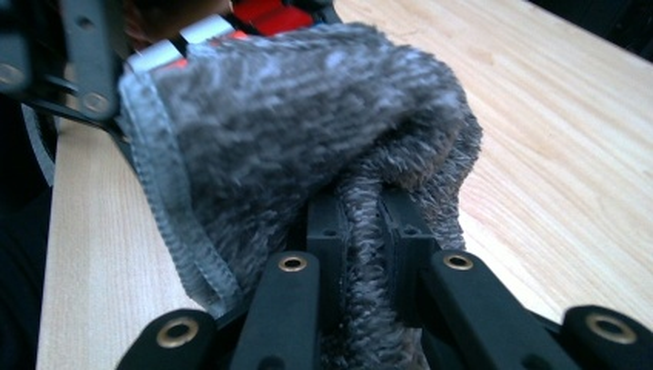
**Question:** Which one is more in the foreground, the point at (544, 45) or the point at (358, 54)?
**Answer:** The point at (358, 54).

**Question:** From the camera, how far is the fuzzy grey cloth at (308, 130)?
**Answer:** 0.081 meters.

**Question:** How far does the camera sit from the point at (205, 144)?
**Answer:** 0.073 meters.

